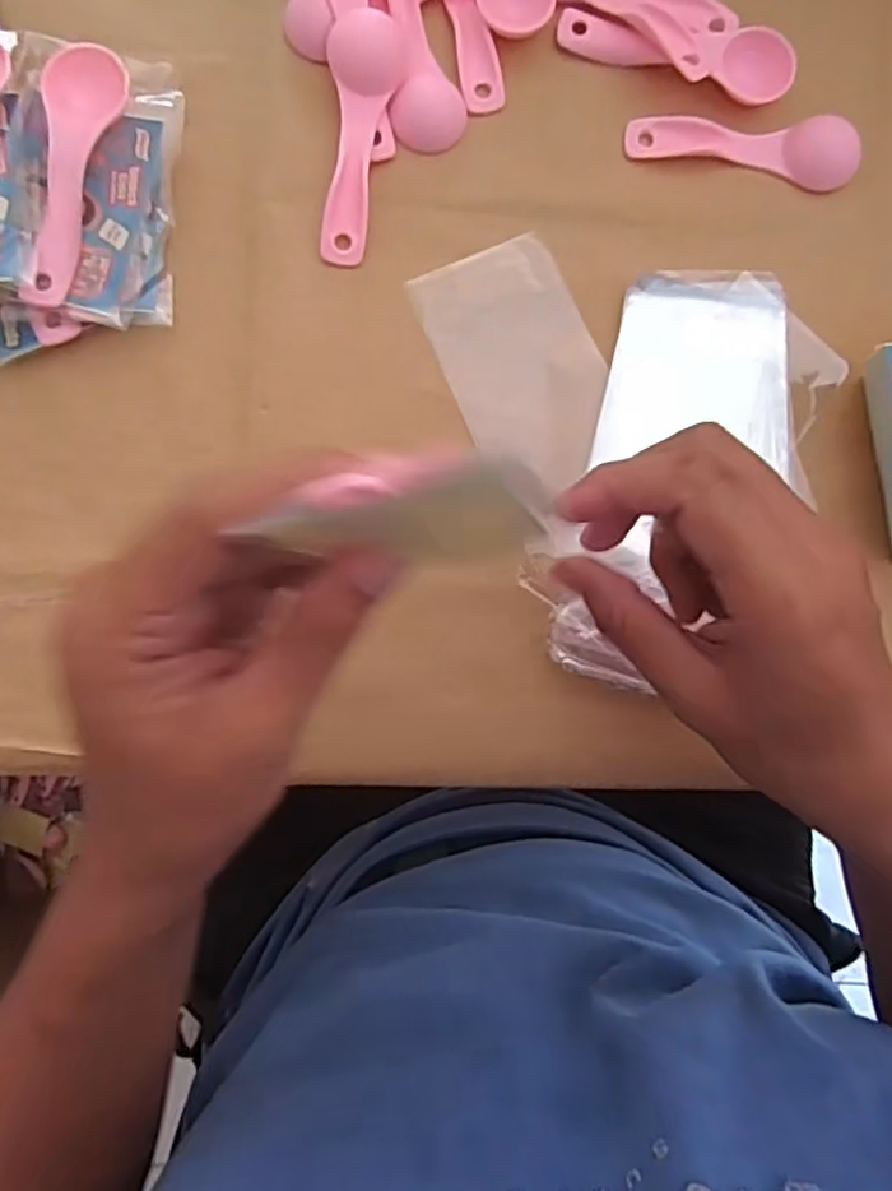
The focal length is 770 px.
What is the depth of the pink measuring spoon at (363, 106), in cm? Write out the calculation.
Edges: (365, 6), (357, 266)
Actual size across the view ≈ 12.0 cm
Apparent size = √((365 - 357)² + (266 - 6)²) = 260 px
Depth = focal length · actual size / apparent size = 770 · 12.0 / 260 = 35.5 cm
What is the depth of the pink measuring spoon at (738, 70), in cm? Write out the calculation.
Edges: (557, 44), (796, 70)
Actual size across the view ≈ 11.4 cm
Apparent size = √((796 - 557)² + (70 - 44)²) = 240 px
Depth = focal length · actual size / apparent size = 770 · 11.4 / 240 = 36.6 cm
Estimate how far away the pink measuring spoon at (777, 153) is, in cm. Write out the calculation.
Edges: (625, 153), (861, 153)
Actual size across the view ≈ 11.2 cm
Apparent size = 861 - 625 = 236 px
Depth = focal length · actual size / apparent size = 770 · 11.2 / 236 = 36.5 cm
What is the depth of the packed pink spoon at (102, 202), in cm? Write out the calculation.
Edges: (102, 47), (83, 324)
Actual size across the view ≈ 12.2 cm
Apparent size = √((102 - 83)² + (324 - 47)²) = 278 px
Depth = focal length · actual size / apparent size = 770 · 12.2 / 278 = 33.8 cm
